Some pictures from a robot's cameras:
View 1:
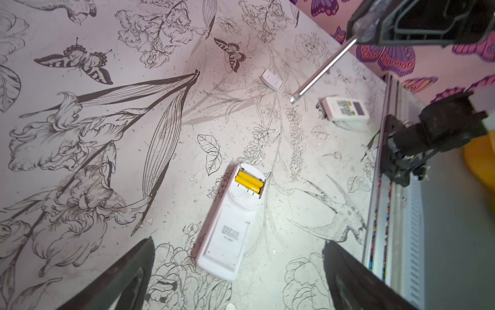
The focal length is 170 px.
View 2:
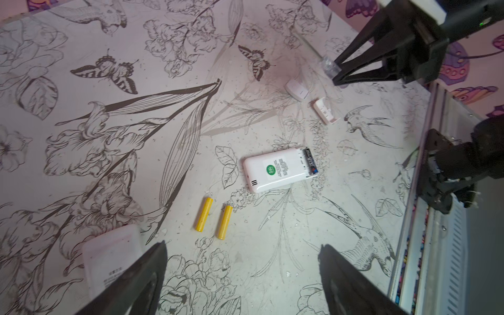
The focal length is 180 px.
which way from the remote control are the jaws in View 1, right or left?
right
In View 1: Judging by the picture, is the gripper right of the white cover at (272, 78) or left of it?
left
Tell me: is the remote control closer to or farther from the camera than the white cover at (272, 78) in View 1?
closer
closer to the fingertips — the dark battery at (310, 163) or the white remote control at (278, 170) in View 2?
white remote control
